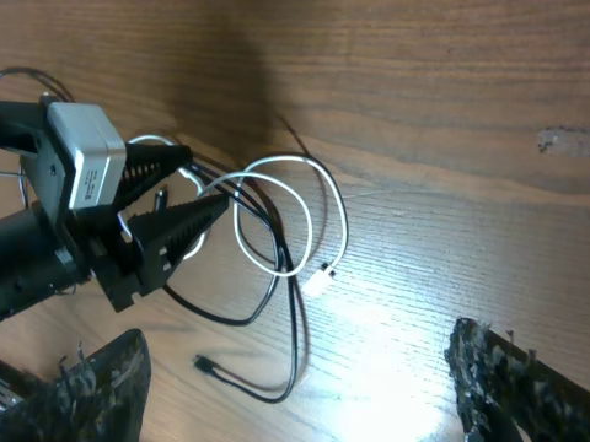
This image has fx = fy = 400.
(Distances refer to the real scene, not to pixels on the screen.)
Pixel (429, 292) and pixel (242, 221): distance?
A string stretched from pixel (429, 292) to pixel (242, 221) would measure 17 cm.
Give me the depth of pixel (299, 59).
Pixel (299, 59) has a depth from the camera of 30 cm.
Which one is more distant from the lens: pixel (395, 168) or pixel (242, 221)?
Between pixel (242, 221) and pixel (395, 168), the one that lies farther from the camera is pixel (242, 221).
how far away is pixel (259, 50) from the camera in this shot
The distance between the lens and pixel (259, 50) is 31 cm.
